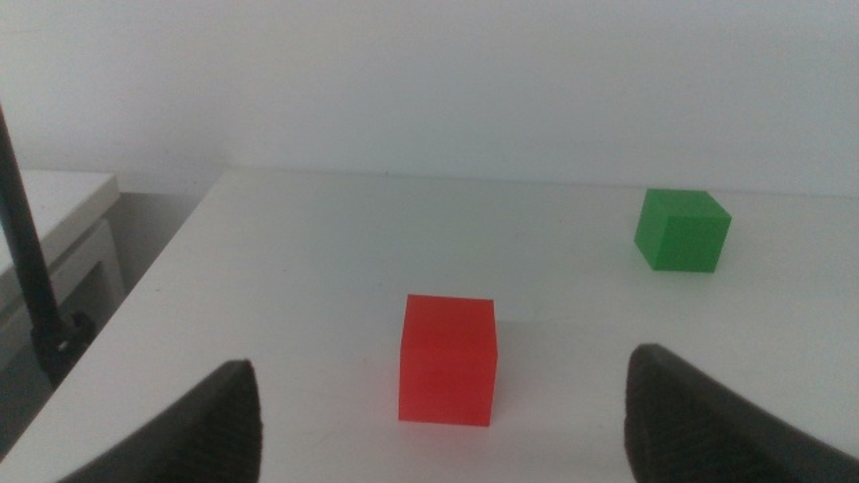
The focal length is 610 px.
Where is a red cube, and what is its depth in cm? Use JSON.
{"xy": [450, 361], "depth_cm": 32.4}
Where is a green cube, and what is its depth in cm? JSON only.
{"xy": [682, 230], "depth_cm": 48.2}
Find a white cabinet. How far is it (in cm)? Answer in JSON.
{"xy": [61, 230], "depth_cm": 51.1}
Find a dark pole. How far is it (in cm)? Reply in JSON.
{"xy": [28, 255], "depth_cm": 42.9}
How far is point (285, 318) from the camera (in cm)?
42.1
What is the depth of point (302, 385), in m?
0.36
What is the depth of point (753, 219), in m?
0.61
